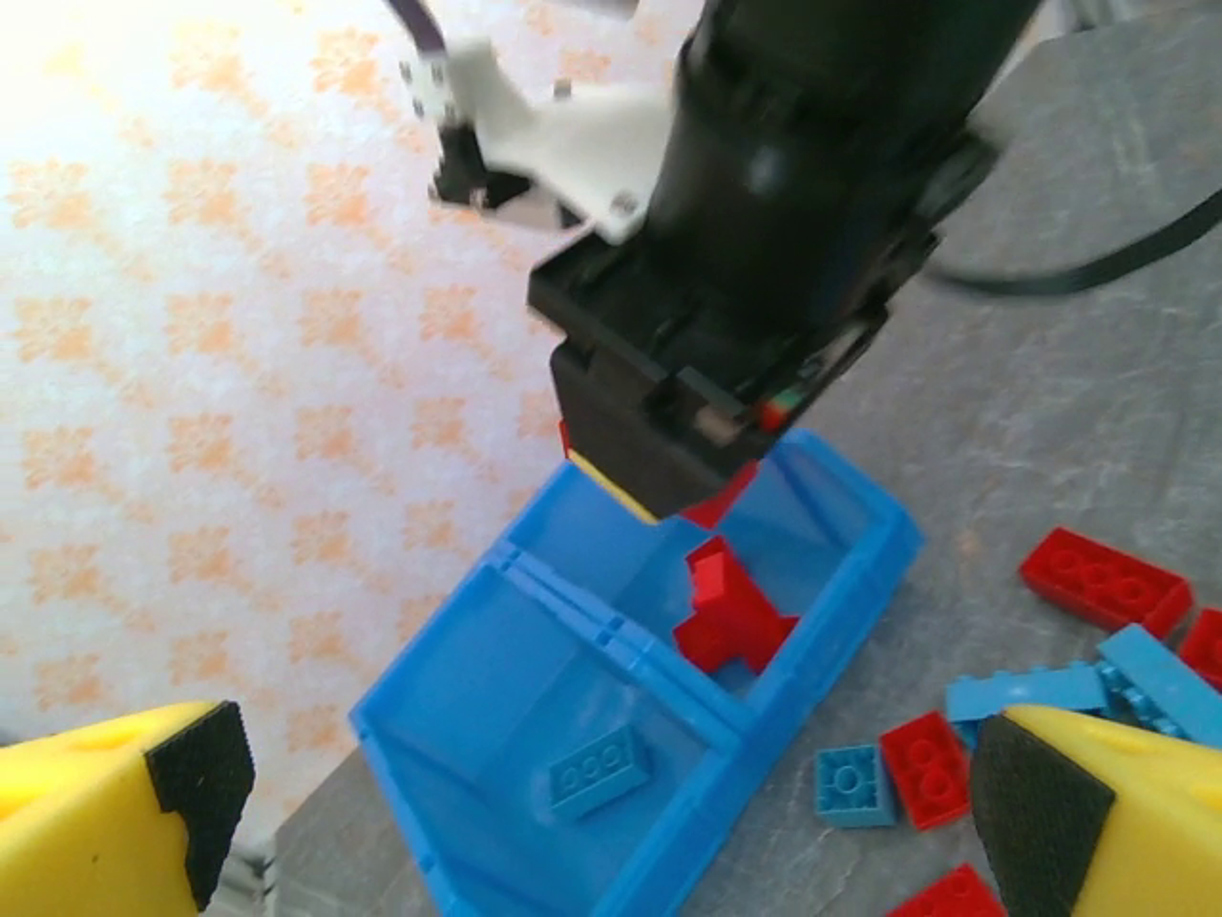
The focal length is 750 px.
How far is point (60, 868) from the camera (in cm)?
6.2
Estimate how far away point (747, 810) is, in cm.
41.1
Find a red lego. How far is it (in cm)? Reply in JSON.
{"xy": [1089, 577], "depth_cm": 36.1}
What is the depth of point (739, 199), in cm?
14.8
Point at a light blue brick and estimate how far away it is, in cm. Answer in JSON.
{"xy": [854, 793], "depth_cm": 35.8}
